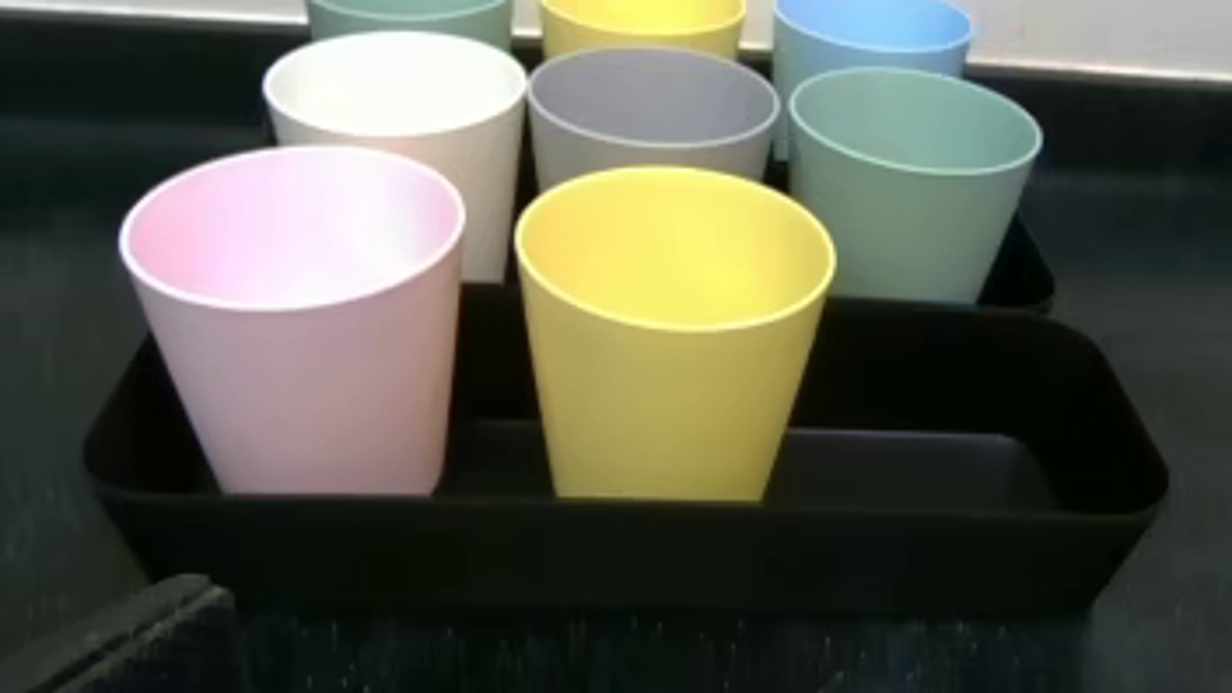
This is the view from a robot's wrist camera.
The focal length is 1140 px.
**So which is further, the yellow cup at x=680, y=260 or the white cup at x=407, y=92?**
The white cup is further.

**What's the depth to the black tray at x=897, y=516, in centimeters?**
Roughly 26 centimeters from the viewpoint.

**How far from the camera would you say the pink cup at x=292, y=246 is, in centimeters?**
It's roughly 29 centimeters from the lens.

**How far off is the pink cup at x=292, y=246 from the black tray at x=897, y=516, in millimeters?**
The distance is about 164 millimeters.

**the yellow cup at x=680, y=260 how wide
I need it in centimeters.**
Around 6 centimeters across.

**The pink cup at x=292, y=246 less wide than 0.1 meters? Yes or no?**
yes

